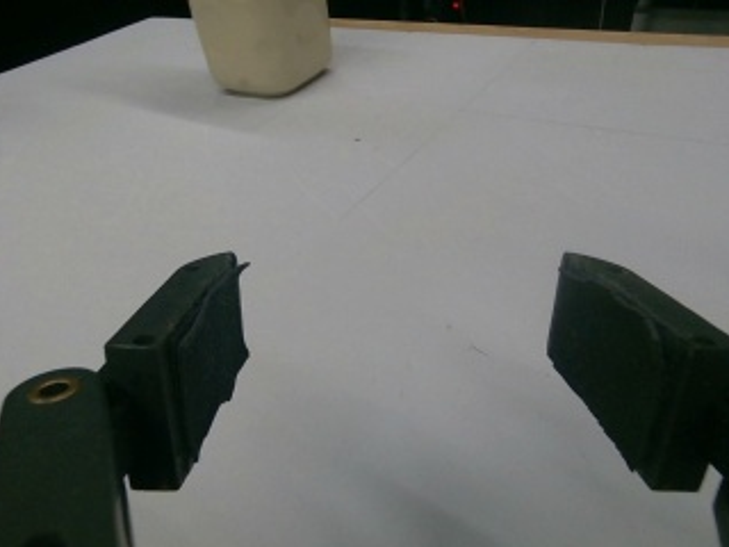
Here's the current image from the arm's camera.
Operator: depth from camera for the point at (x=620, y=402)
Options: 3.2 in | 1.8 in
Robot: 3.2 in
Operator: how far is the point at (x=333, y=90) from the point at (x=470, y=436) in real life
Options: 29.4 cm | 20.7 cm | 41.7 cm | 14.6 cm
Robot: 29.4 cm
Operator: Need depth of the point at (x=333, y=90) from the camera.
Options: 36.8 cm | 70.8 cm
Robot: 36.8 cm
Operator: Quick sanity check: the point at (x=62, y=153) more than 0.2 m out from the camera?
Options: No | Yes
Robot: Yes
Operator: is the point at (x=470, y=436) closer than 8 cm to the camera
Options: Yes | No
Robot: No
